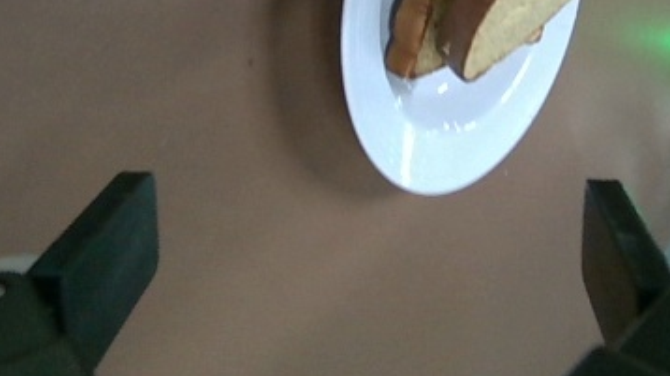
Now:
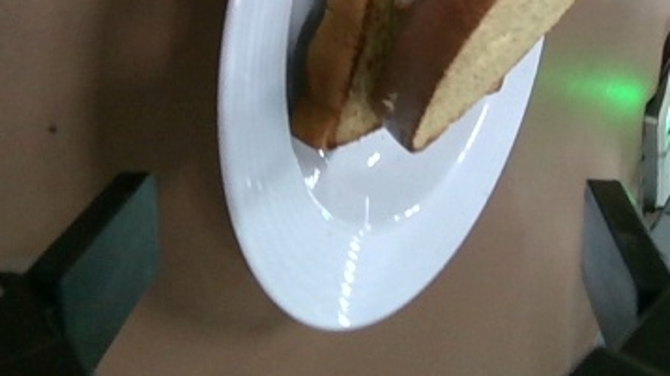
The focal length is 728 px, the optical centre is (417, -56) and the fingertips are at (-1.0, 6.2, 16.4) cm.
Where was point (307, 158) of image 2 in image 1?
[396, 84]
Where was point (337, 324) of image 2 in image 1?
[419, 190]
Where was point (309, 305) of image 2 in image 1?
[401, 176]
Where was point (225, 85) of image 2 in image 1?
[344, 37]
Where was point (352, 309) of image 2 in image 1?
[428, 182]
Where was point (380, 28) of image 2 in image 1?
[442, 1]
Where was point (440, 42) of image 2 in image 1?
[472, 12]
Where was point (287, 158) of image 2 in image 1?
[383, 83]
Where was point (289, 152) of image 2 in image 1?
[384, 80]
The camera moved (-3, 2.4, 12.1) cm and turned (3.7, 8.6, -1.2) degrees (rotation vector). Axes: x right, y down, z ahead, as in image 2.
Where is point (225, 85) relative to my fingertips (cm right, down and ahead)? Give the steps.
In image 1: (344, 37)
Lens distortion: small
Corrected for the turn = (344, 37) rotated by (-3.7, -8.6, 1.2) degrees = (227, 86)
Parallax in x = 227 − 225 = 2 px, too small to triangulate
Depth ≈ 17.4 cm
Right of the camera = (x − centre x) × depth ÷ focal length = (225 − 417) × 17.4 ÷ 728 = -4.6 cm
Down from the camera = (y − centre y) × depth ÷ focal length = (85 − (-56)) × 17.4 ÷ 728 = 3.4 cm
From the fingertips = (right, down, depth) − fingertips = (-4.6, 3.4, 17.4) − (-1.0, 6.2, 16.4) = (-3.6, -2.8, 1.0) cm
Between the fingers? no
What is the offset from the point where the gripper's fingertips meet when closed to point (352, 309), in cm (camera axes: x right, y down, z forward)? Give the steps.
In image 1: (428, 182)
Lens distortion: small
Corrected for the turn = (428, 182) rotated by (-3.7, -8.6, 1.2) degrees = (311, 237)
Parallax in y = 237 − 309 = -72 px
Pixels from centre = 237 − (-56) = 293 px
Depth = (focal length × move down − pixels from centre × move ahead) ÷ parallax = (728 × 2.4 − 293 × 12.1) ÷ (-72) = (1747.2 − 3545.3) ÷ (-72) = -1798.1 ÷ (-72) = 25.0 cm
Right of the camera ≈ -2.2 cm
Down from the camera ≈ 12.7 cm
From the fingertips = (right, down, depth) − fingertips = (-2.2, 12.7, 25.0) − (-1.0, 6.2, 16.4) = (-1.2, 6.5, 8.6) cm
Between the fingers? no
